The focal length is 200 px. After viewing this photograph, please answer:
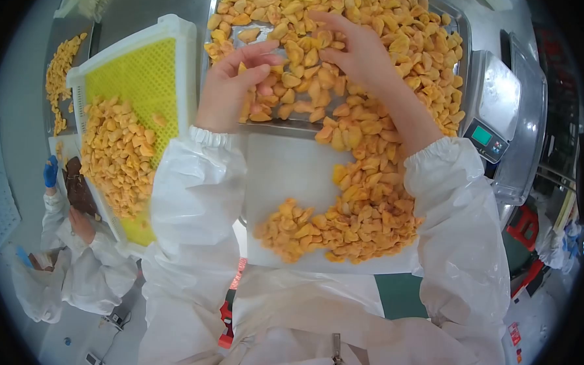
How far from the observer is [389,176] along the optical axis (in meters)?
0.294

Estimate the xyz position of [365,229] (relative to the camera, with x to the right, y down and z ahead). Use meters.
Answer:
(0.124, 0.080, 0.317)

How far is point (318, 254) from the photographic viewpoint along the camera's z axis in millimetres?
419

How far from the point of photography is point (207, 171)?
18.4cm

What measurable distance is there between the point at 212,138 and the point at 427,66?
330mm

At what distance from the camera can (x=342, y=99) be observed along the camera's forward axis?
292 mm

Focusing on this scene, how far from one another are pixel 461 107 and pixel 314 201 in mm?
341

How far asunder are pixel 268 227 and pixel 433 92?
0.370 meters

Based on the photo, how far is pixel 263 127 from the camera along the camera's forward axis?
31.1 cm

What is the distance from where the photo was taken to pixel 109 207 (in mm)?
394

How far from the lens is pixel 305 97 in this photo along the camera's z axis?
30.4 centimetres

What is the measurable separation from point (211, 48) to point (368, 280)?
584 millimetres

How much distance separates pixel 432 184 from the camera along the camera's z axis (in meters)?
0.185

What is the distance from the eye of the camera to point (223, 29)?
0.767 ft

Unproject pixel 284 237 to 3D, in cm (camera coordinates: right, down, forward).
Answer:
(-1.2, 9.8, 35.0)

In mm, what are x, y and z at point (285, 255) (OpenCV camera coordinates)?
(-13, 149, 393)

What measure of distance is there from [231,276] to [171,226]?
11.0 centimetres
